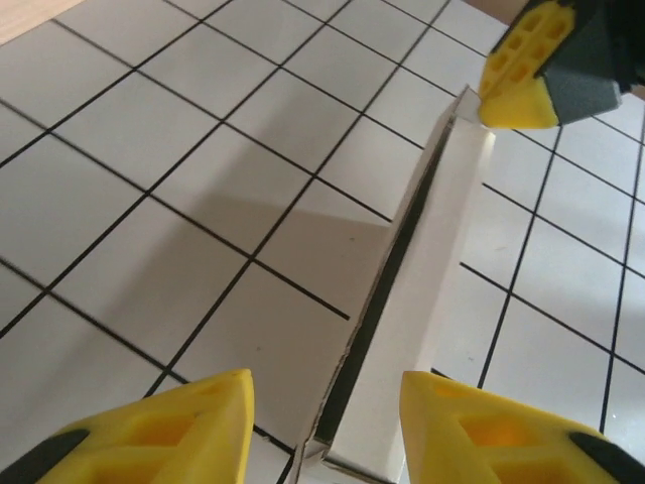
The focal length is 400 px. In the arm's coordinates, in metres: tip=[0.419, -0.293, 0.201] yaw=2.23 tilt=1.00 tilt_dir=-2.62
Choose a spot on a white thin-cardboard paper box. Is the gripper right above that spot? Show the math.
White thin-cardboard paper box: pixel (353, 446)
Going straight down, the gripper lands at: (264, 441)
Error right in the image ≈ 0.023 m
Error up in the image ≈ -0.009 m
Image right, in the arm's axes = (cos(yaw), sin(yaw)) = (cos(2.23), sin(2.23)) = (-0.612, 0.790)
Image up, in the arm's axes = (-sin(yaw), cos(yaw)) = (-0.790, -0.612)
Move = error right × image right + error up × image up = 0.023 × (-0.612, 0.790) + (-0.009) × (-0.790, -0.612) = (-0.007, 0.024) m
Goal = tip + move = (0.419, -0.293) + (-0.007, 0.024) = (0.412, -0.269) m
Distance to move = √((-0.007)² + 0.024²) = 0.025 m
Lined up (within 0.02 m)? 0.025 ≥ 0.02, so no
